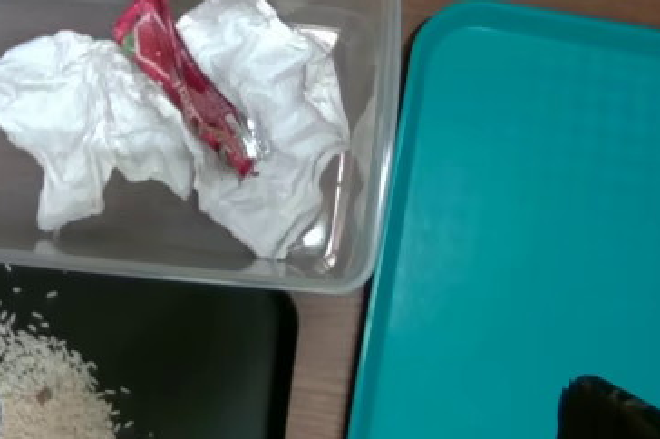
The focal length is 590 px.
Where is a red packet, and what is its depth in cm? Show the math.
Pixel: (144, 28)
Endpoints: (132, 4), (244, 176)
Size in pixels = √((244 − 132)² + (176 − 4)²) = 205 px
Actual size ≈ 12.7 cm
Distance = focal length × actual size ÷ size in pixels = 590 × 12.7 ÷ 205 = 36.6 cm
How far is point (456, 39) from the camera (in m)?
0.414
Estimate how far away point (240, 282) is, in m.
0.321
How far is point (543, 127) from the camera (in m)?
0.410
